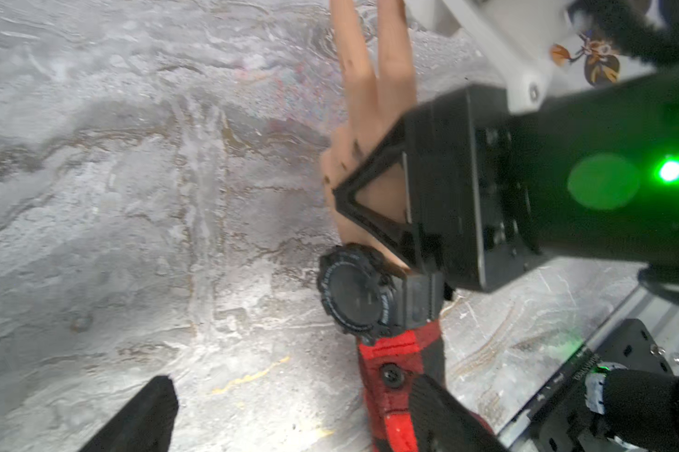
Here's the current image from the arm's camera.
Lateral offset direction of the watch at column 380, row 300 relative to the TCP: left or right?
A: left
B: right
B: right
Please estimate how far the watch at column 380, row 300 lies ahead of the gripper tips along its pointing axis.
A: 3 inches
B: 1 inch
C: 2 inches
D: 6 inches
A: 3 inches
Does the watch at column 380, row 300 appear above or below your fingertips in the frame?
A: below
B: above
B: above
